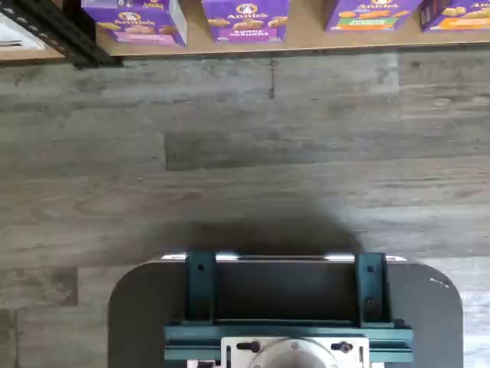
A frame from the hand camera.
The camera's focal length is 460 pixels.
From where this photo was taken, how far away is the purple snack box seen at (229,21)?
80.1 centimetres from the camera.

